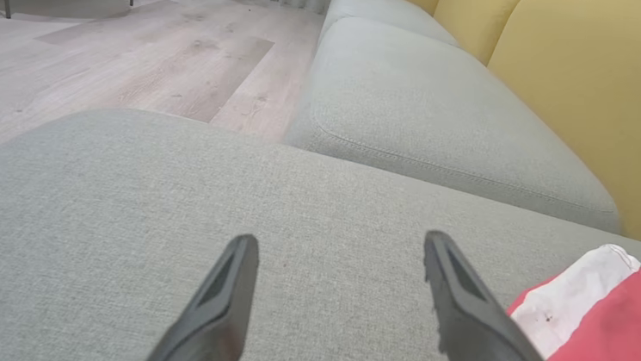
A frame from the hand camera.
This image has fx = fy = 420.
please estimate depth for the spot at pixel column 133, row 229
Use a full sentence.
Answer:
The z-distance from the camera to the spot at pixel column 133, row 229 is 28.2 cm.
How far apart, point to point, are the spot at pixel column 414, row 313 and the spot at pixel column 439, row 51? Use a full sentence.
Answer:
The distance of the spot at pixel column 414, row 313 from the spot at pixel column 439, row 51 is about 117.8 cm.
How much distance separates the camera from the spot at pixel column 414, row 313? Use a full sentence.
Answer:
The photo places the spot at pixel column 414, row 313 at a depth of 26.5 cm.
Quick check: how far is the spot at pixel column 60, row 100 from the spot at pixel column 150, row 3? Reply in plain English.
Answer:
Straight-line distance, the spot at pixel column 60, row 100 to the spot at pixel column 150, row 3: 146.1 cm.
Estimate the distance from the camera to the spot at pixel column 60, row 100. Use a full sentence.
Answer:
From the lens, the spot at pixel column 60, row 100 is about 120.8 cm away.
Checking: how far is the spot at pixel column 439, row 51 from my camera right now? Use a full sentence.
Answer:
Looking through the camera, the spot at pixel column 439, row 51 is about 129.7 cm away.
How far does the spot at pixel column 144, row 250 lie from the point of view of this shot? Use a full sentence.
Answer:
The range from the camera to the spot at pixel column 144, row 250 is 26.6 cm.
